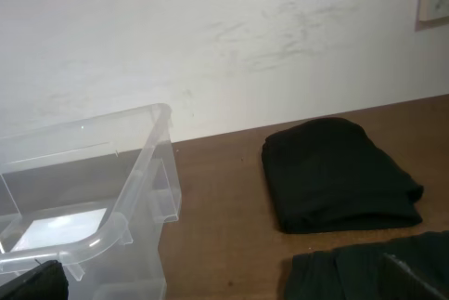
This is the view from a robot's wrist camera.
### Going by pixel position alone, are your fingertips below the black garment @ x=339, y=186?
Yes.

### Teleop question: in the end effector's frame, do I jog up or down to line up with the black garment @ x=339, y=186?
Down.

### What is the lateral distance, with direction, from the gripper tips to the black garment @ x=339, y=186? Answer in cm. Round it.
Right: 15cm.

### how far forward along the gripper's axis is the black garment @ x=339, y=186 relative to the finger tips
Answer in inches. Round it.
Around 9in.

